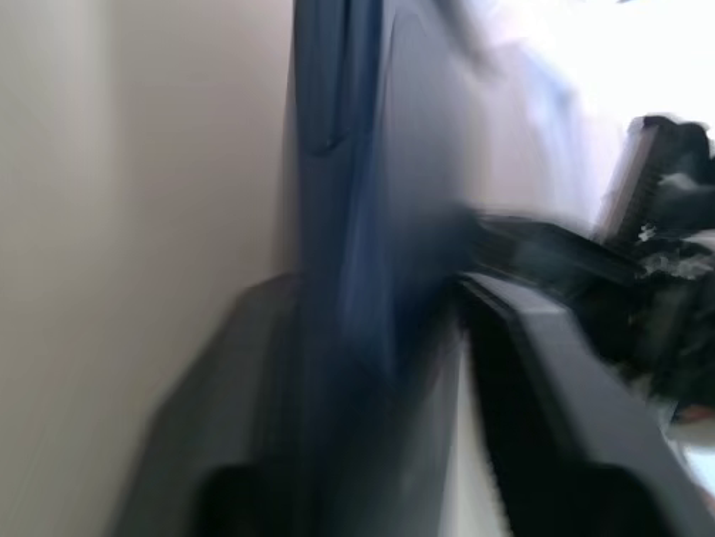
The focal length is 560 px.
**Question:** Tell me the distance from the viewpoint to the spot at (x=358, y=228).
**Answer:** Maybe 7.3cm.

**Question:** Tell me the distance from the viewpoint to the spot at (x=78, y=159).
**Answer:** Maybe 8.1cm.

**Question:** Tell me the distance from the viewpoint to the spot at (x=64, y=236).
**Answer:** Maybe 7.8cm.

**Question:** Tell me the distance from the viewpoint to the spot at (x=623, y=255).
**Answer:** Maybe 16.2cm.

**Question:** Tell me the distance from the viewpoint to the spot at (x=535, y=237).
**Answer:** Maybe 14.4cm.

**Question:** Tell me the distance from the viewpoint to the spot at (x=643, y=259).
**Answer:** Maybe 16.3cm.

